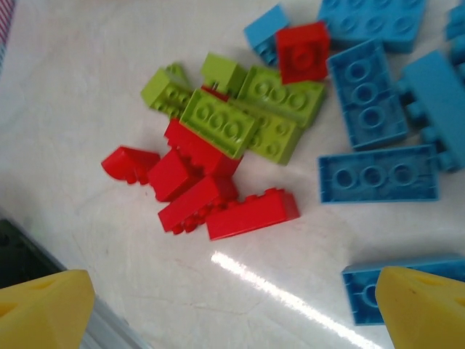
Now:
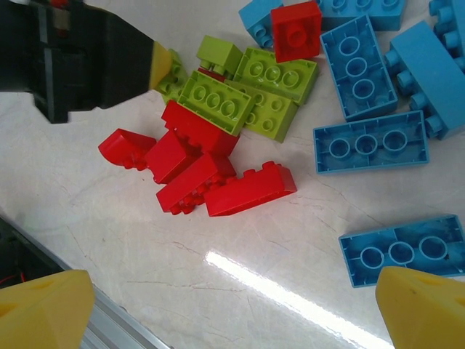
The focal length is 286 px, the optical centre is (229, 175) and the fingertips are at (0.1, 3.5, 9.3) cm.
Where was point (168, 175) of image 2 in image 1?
[171, 194]
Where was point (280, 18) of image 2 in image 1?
[285, 41]
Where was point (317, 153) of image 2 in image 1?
[321, 181]
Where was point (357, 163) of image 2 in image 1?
[363, 194]
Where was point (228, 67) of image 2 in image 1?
[232, 85]
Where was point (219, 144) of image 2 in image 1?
[221, 166]
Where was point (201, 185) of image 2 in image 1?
[203, 208]
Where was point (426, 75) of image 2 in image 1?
[439, 108]
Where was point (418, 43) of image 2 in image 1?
[431, 73]
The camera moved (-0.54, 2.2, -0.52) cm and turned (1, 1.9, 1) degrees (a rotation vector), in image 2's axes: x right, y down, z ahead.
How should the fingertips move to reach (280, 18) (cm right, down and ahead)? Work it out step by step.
Same point in image 1: (285, 41)
Lens distortion: small
With the camera's turn undone = (285, 41) rotated by (-1, -1.9, -1) degrees = (273, 47)
Shift in y = 47 − 18 = 29 px
Pixels from centre = 47 − 175 = -128 px
Depth = (focal length × move down − pixels from centre × move ahead) / shift = (286 × 2.2 − (-128) × (-0.52)) / 29 = (629.2 − 66.56) / 29 = 562.64 / 29 = 19.4 cm
Right of the camera = (x − centre x) × depth / focal length = (280 − 229) × 19.4 / 286 = 3.5 cm
Down from the camera = (y − centre y) × depth / focal length = (18 − 175) × 19.4 / 286 = -10.6 cm
Offset = (right, down, depth) − fingertips = (3.5, -10.6, 19.4) − (0.1, 3.5, 9.3) = (3.4, -14.1, 10.1) cm
Between the fingers? no
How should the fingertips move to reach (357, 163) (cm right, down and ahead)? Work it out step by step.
Same point in image 1: (363, 194)
Lens distortion: small
With the camera's turn undone = (363, 194) rotated by (-1, -1.9, -1) degrees = (352, 196)
Shift in y = 196 − 163 = 33 px
Pixels from centre = 196 − 175 = 21 px
Depth = (focal length × move down − pixels from centre × move ahead) / shift = (286 × 2.2 − 21 × (-0.52)) / 33 = (629.2 − (-10.92)) / 33 = 640.12 / 33 = 19.4 cm
Right of the camera = (x − centre x) × depth / focal length = (357 − 229) × 19.4 / 286 = 8.7 cm
Down from the camera = (y − centre y) × depth / focal length = (163 − 175) × 19.4 / 286 = -0.8 cm
Offset = (right, down, depth) − fingertips = (8.7, -0.8, 19.4) − (0.1, 3.5, 9.3) = (8.6, -4.3, 10.1) cm
Between the fingers? no
